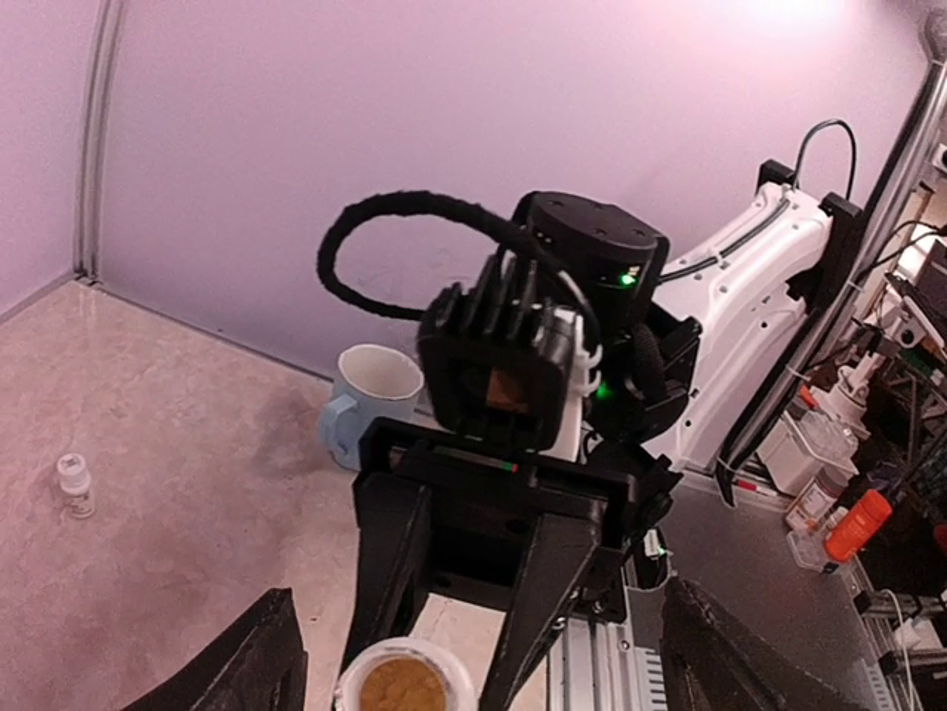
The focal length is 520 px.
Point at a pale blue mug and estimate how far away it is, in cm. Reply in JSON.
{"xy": [373, 399], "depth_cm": 44.7}
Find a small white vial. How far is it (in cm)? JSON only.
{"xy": [74, 473], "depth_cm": 32.3}
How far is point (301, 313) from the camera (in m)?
0.669
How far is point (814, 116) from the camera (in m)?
0.480
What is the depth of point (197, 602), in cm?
33.4
